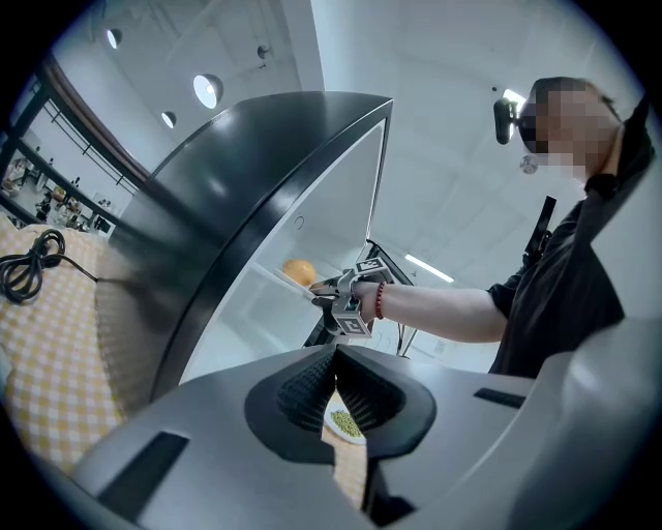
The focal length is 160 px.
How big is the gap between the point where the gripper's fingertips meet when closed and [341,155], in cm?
15.9

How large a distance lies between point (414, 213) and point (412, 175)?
930 millimetres

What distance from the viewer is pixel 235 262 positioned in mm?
89

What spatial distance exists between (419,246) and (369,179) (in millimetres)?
4351

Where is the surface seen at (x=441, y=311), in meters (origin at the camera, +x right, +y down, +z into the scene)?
(0.181, 0.075, 0.225)

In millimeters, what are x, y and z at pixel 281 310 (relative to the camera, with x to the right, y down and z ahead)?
(-155, 134, 455)

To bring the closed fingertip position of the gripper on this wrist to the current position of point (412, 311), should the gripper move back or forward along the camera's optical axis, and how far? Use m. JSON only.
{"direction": "forward", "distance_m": 0.132}

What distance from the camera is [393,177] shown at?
2.742m

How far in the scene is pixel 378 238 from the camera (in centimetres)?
462.9

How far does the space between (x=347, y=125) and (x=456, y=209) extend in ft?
11.580

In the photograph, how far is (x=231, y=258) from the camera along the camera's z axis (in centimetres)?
8.6

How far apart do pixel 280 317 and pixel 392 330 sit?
412 mm

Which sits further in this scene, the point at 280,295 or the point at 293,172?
the point at 280,295

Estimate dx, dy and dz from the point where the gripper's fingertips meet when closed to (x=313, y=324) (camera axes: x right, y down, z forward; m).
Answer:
(-0.062, 0.116, 0.326)

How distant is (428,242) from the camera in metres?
3.606

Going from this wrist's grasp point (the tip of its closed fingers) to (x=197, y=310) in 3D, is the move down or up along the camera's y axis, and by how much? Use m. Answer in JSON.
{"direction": "up", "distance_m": 0.027}

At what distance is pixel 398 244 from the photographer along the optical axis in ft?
14.224

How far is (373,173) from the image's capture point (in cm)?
24.3

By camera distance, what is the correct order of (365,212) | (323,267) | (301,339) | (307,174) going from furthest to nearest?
(323,267) > (301,339) > (365,212) > (307,174)

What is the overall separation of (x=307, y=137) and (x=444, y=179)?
322.5 cm

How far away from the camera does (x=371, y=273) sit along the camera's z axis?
294mm

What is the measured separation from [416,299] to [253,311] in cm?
45.4

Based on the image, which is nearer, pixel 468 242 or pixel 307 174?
pixel 307 174

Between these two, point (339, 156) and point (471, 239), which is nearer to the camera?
point (339, 156)

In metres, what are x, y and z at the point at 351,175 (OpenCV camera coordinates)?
(0.035, -0.169, 0.266)

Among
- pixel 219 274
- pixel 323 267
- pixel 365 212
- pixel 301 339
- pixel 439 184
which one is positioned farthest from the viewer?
pixel 439 184

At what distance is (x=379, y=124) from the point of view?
0.154 metres
